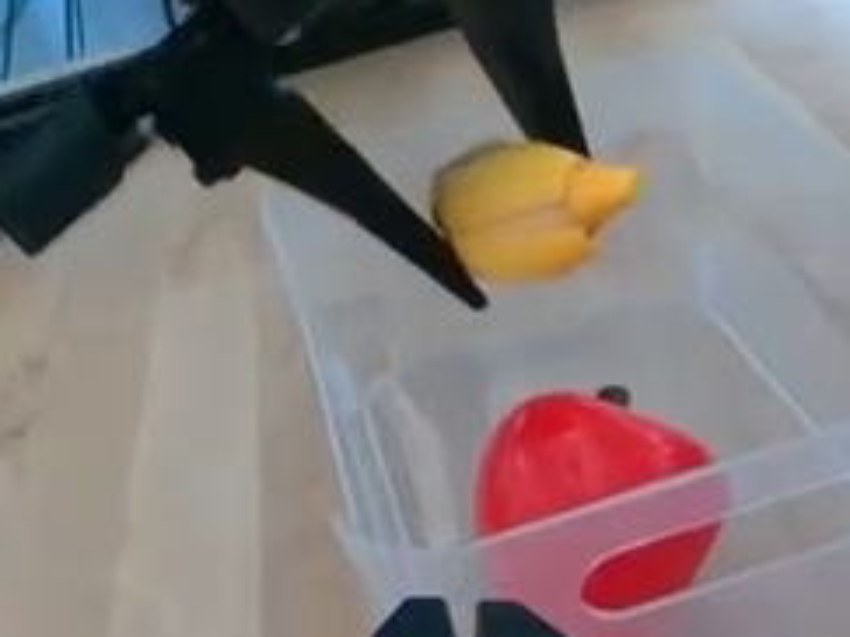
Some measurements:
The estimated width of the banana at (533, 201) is 2.9 centimetres.
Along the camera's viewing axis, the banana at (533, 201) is 24.9 centimetres out.
